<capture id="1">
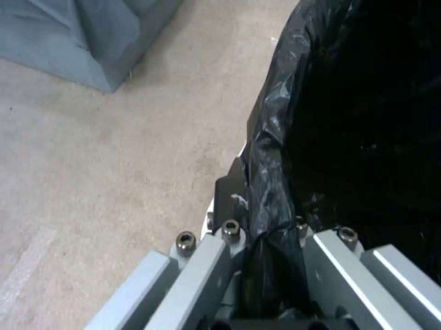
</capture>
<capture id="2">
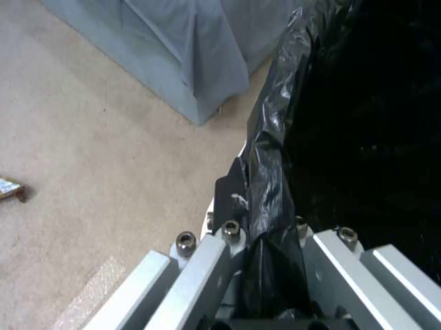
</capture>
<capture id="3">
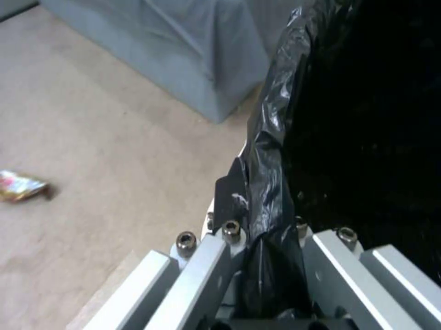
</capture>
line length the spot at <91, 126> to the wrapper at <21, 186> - 22 cm.
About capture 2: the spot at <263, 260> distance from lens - 9 cm.
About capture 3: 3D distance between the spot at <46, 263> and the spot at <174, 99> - 47 cm.
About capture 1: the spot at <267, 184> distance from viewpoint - 10 cm.
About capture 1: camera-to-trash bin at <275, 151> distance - 11 cm.
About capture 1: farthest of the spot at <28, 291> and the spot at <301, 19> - The spot at <28, 291>.
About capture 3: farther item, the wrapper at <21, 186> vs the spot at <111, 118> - The spot at <111, 118>.
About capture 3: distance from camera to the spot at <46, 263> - 48 cm.
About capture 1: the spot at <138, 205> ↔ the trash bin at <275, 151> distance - 47 cm.
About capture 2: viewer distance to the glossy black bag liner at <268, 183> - 10 cm.
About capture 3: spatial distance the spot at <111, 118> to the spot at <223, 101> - 37 cm.
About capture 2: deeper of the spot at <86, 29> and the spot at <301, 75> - The spot at <86, 29>.
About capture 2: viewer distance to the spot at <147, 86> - 74 cm.
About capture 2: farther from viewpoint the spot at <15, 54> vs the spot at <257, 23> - The spot at <15, 54>.
